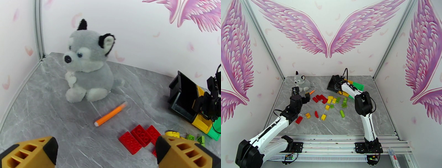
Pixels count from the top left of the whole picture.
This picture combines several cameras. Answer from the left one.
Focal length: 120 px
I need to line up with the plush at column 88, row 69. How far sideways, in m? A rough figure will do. 0.05 m left
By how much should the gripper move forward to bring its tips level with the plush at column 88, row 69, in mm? 206 mm
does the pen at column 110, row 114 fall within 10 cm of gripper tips no
